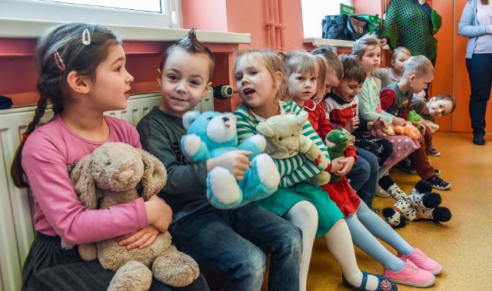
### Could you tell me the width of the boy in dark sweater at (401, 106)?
Approx. 24 cm

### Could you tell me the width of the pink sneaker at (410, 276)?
Approx. 8 cm

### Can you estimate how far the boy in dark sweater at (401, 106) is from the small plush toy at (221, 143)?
Approx. 160 cm

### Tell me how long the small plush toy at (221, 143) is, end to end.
Approx. 31 cm

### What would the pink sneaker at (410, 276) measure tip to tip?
Approx. 18 cm

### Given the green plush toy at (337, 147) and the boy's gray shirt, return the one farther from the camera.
The green plush toy

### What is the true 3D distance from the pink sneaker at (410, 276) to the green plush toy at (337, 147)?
Approx. 50 cm

